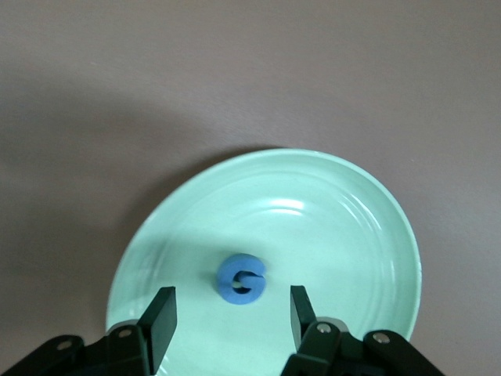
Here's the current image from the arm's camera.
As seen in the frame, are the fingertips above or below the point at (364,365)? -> Above
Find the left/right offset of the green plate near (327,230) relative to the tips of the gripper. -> Right 6.1 cm
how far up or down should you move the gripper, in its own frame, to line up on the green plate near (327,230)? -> Up 2.8 cm
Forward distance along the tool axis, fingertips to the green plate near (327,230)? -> About 3.9 cm
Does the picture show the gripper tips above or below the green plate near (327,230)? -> Below
